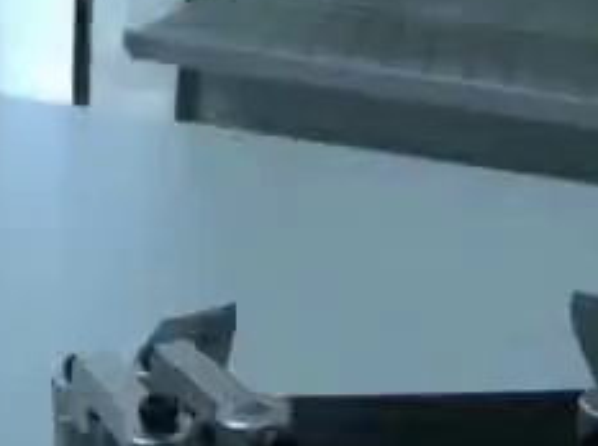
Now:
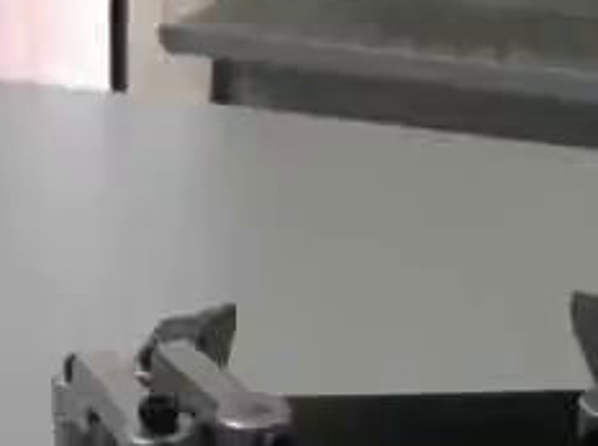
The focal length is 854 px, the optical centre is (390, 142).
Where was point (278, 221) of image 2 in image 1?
[229, 242]
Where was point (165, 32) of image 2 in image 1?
[130, 37]
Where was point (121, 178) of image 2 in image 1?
[73, 193]
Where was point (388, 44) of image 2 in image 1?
[354, 58]
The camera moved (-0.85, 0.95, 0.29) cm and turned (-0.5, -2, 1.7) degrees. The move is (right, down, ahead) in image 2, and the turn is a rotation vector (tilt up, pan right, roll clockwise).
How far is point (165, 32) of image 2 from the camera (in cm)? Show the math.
Match in image 1: (130, 37)
Lens distortion: small
With the camera's turn undone = (130, 37) rotated by (0.5, 2, -1.7) degrees = (159, 38)
Parallax in x = 159 − 165 = -6 px, too small to triangulate
Estimated depth ≈ 117.9 cm
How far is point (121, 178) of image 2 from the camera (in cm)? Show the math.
Match in image 1: (73, 193)
Lens distortion: small
With the camera's turn undone = (73, 193) rotated by (0.5, 2, -1.7) degrees = (108, 194)
Parallax in y = 194 − 178 = 16 px
Pixels from centre = 194 − 142 = 52 px
Depth = (focal length × move down − pixels from centre × move ahead) ÷ parallax = (854 × 0.95 − 52 × 0.29) ÷ 16 = (811.3 − 15.08) ÷ 16 = 796.22 ÷ 16 = 49.8 cm
